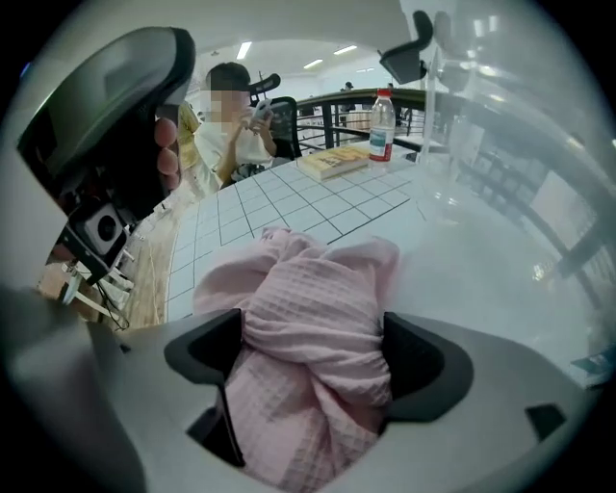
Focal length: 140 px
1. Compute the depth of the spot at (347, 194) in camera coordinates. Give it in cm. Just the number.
31.5
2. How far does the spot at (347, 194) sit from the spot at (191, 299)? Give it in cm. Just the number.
37.5
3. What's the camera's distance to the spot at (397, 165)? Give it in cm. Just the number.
40.3
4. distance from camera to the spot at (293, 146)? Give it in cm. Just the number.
87.5
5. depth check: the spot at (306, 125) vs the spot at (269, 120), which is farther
spot at (306, 125)
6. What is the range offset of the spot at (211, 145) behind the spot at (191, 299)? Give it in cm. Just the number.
35.7
